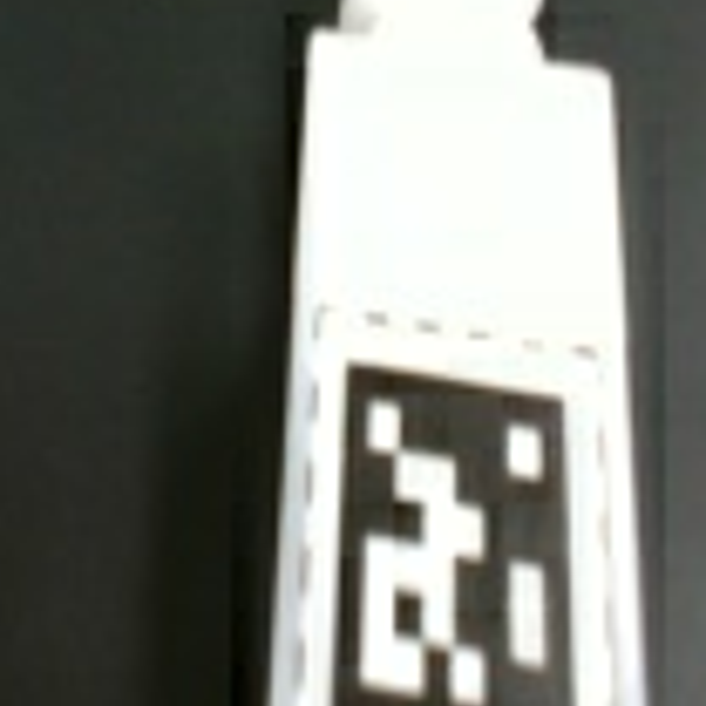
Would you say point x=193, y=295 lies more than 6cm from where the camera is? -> yes
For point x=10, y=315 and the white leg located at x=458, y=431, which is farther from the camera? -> point x=10, y=315
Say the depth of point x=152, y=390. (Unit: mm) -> approximately 126mm
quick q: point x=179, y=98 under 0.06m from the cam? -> no
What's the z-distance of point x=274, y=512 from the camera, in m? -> approximately 0.12m
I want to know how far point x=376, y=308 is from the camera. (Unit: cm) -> approximately 9cm
